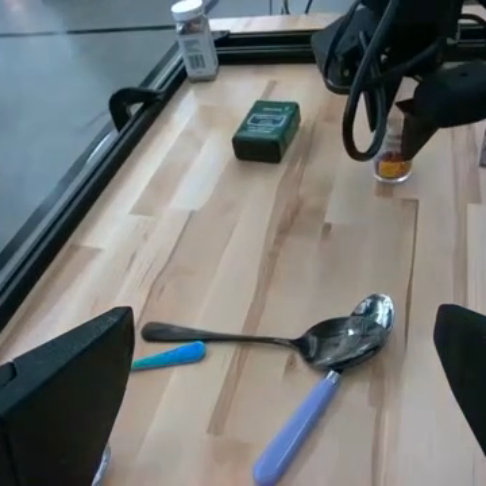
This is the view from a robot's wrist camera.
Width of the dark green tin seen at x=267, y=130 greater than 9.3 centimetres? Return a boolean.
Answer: false
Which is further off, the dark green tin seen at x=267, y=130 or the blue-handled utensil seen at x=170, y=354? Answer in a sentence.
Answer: The dark green tin is deeper.
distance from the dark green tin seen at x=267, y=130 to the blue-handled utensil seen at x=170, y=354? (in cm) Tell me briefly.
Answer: ~27.9 centimetres
